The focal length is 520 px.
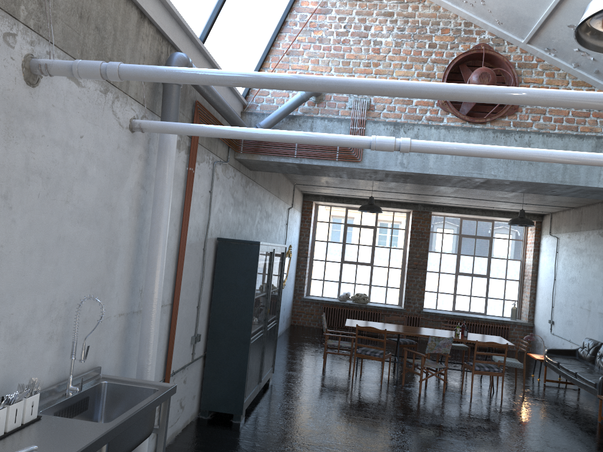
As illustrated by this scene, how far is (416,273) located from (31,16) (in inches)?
527

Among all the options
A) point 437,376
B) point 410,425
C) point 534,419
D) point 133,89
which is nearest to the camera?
point 133,89

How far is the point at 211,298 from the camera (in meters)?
6.85

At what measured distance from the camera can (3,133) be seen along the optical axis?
2712mm

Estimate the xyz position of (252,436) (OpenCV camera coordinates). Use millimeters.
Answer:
(-579, 2479, 6150)

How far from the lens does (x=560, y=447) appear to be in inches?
270

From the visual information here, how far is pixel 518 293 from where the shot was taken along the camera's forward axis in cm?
1546

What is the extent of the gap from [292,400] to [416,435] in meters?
1.92

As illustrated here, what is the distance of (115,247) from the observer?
160 inches

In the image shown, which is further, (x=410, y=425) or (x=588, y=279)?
(x=588, y=279)

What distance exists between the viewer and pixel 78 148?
3.42 meters

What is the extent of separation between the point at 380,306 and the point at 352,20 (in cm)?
947

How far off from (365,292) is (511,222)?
6546 millimetres

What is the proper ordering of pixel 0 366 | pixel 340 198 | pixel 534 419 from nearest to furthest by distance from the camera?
pixel 0 366
pixel 534 419
pixel 340 198

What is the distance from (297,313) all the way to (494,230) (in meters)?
6.43

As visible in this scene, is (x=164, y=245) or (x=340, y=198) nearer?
(x=164, y=245)

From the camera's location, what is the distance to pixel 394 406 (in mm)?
7955

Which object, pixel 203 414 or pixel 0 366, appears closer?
pixel 0 366

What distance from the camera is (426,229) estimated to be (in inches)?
596

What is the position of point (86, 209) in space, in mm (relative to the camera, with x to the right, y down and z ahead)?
(-1476, -115, 3592)

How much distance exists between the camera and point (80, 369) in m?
3.71

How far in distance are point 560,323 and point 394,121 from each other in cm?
836

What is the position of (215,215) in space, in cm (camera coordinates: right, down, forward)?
(-110, -14, 668)
